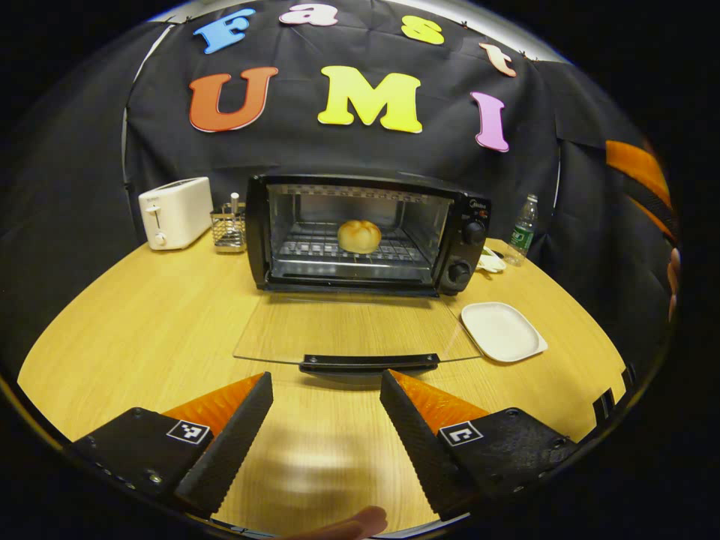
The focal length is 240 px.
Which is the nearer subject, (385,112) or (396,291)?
(396,291)

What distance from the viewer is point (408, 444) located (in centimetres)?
8.3

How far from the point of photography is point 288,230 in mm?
434

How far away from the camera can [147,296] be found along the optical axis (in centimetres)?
27.5

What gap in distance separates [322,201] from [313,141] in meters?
0.28

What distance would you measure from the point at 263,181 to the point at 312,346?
229 mm

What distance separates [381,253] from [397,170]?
1.404 feet

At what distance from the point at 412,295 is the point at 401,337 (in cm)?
9.5

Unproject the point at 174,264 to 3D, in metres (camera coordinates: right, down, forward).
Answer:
(-0.370, -0.016, 0.376)

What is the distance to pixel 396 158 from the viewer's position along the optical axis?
25.85 inches

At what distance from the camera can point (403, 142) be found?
63.5 centimetres

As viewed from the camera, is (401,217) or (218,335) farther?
(401,217)

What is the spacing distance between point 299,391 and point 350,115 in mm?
759

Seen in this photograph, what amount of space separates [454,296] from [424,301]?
0.06 metres

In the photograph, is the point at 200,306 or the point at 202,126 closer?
the point at 200,306

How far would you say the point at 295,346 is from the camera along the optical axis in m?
0.26

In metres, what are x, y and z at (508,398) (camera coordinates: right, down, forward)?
(0.179, 0.164, 0.200)

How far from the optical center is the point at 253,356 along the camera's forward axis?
23.3 cm

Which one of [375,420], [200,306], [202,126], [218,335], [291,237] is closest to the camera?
[375,420]

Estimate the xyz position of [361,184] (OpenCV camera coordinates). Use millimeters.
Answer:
(3, -114, 264)

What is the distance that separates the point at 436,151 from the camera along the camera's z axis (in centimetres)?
65.7

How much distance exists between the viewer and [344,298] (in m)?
0.35

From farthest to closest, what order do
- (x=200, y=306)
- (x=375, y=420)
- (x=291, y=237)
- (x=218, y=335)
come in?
1. (x=291, y=237)
2. (x=200, y=306)
3. (x=218, y=335)
4. (x=375, y=420)
